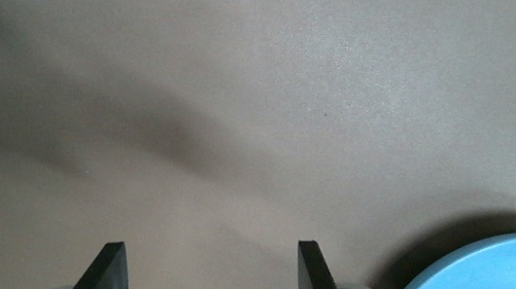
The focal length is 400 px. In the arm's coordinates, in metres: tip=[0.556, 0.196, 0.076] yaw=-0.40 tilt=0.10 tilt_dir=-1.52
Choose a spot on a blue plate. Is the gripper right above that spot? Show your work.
Blue plate: at (502, 282)
Where the gripper would land: (213, 181)
Offset right in the picture: about 0.186 m
Offset up in the picture: about -0.072 m
Picture right, in the arm's axes = (cos(yaw), sin(yaw)) = (cos(-0.40), sin(-0.40)) = (0.921, -0.389)
Picture up, in the arm's axes = (-sin(yaw), cos(yaw)) = (0.389, 0.921)
Move = offset right * picture right + offset up * picture up = 0.186 * (0.921, -0.389) + (-0.072) * (0.389, 0.921) = (0.143, -0.139) m
Target = tip + move = (0.556, 0.196) + (0.143, -0.139) = (0.699, 0.057) m
Distance to move = sqrt(0.143^2 + (-0.139)^2) = 0.199 m
Lined up (within 0.02 m)? 0.199 >= 0.02, so no
